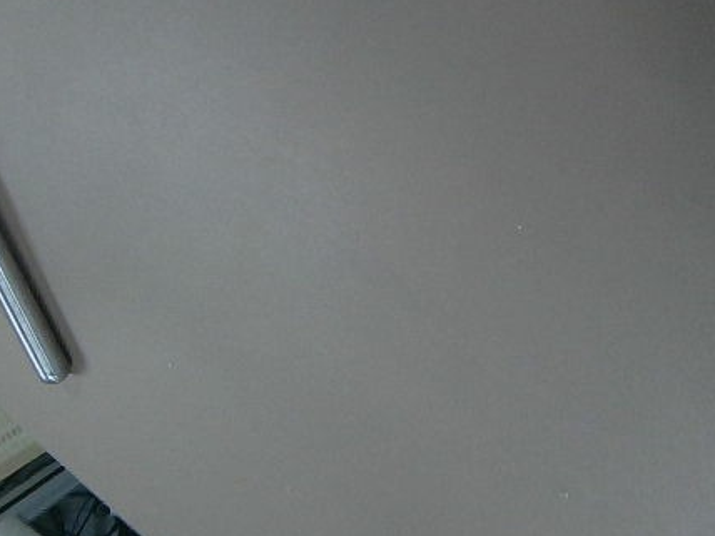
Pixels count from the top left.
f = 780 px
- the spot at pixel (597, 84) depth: 34.0 cm
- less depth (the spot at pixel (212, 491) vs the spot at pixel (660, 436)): the spot at pixel (660, 436)
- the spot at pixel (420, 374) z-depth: 44.0 cm
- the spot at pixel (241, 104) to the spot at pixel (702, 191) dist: 24.1 cm
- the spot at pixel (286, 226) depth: 44.7 cm
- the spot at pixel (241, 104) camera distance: 43.3 cm
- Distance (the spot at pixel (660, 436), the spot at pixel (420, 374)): 12.8 cm
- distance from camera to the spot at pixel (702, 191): 33.5 cm
